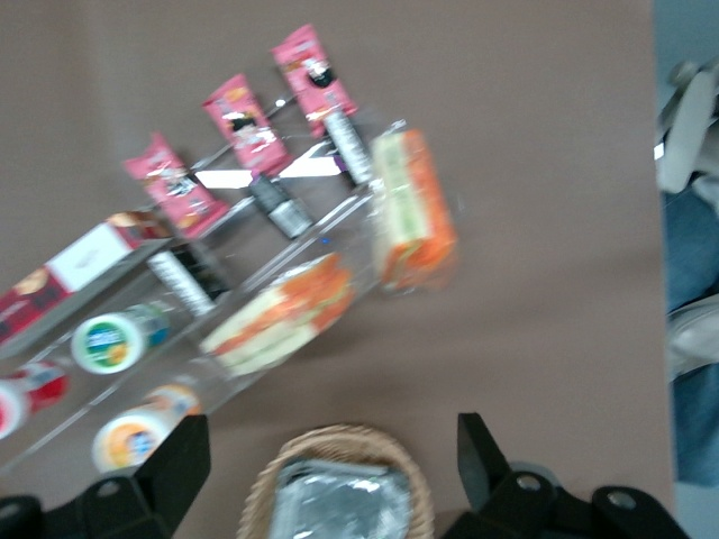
Operator: Judging by the camera image, is 'the gripper is not to the right of the sandwich' true or false? Answer in JSON.
Robot: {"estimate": "true"}
Operator: If the arm jogs its gripper a bit to the right in the camera image, does that move it toward or away from the sandwich? Answer in JSON.
Robot: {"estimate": "toward"}
